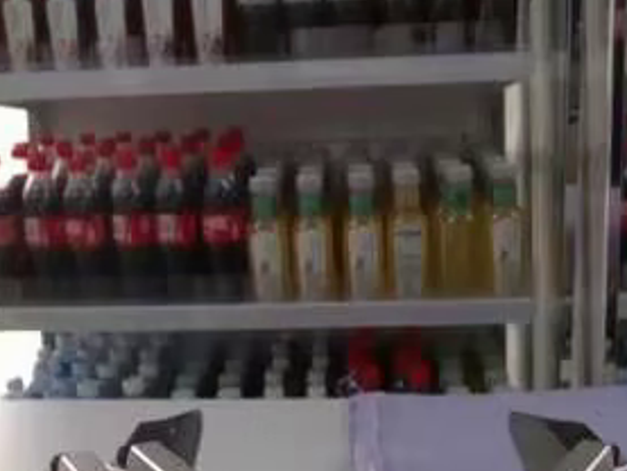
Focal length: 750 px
> Estimate the distance from the camera to the spot at x=243, y=213. (in millimeters) A rough figure will do.
Roughly 1136 mm.
> what's the real distance the spot at x=55, y=300 to the spot at x=243, y=213
(in millimeters) A rough figure will do.
Close to 327 mm.
> how much deeper in the frame is the spot at x=75, y=374 than the spot at x=143, y=10
(in millimeters) A rough figure will do.
Approximately 186 mm.
> Can you tell how far the spot at x=14, y=286 is from the camera, in millimeters? A rough figure will do.
The spot at x=14, y=286 sits about 1170 mm away.
> Let me know the depth of the spot at x=55, y=300. (in millimeters) A rough figure will do.
1164 mm.
